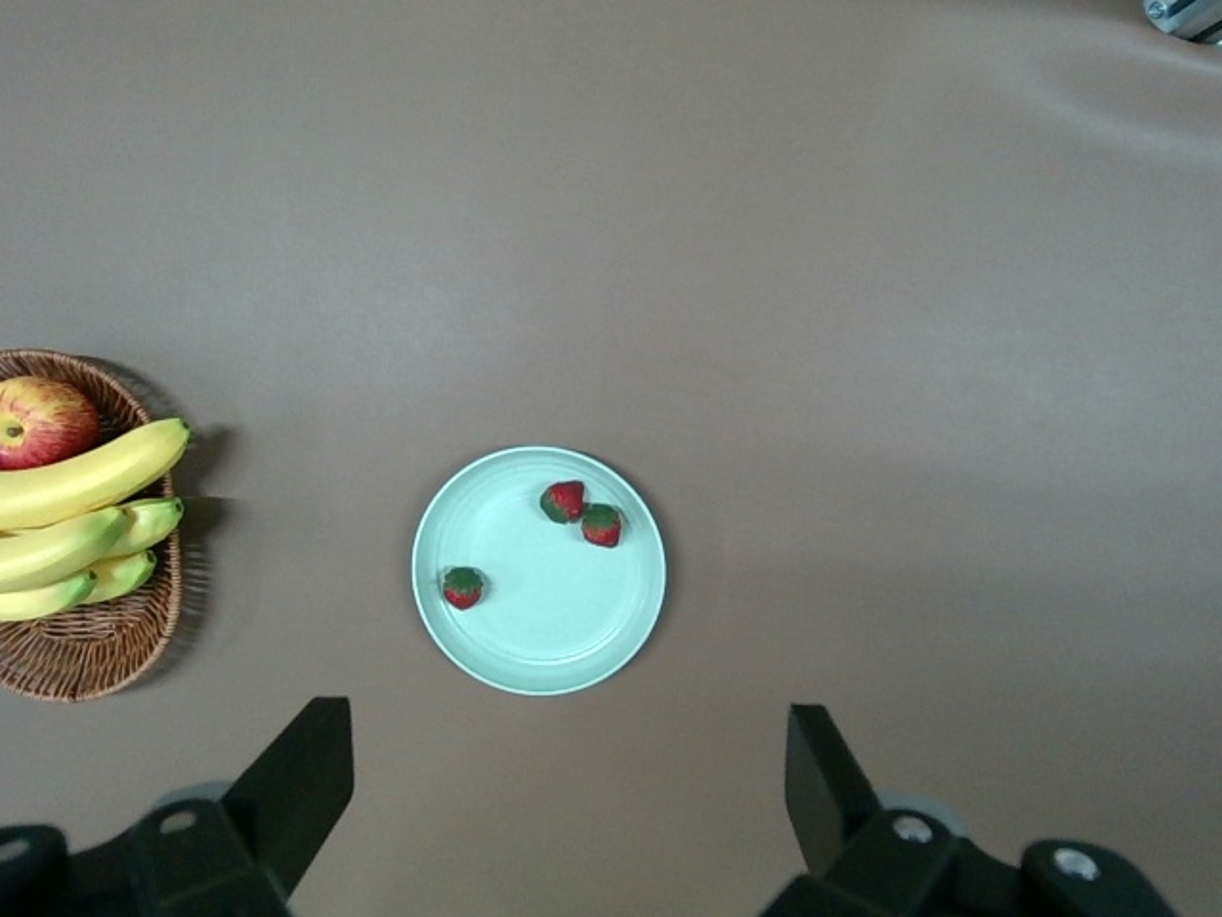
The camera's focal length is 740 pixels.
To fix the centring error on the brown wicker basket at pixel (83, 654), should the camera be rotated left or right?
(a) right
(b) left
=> b
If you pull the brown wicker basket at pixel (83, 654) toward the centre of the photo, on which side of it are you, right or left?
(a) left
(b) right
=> b
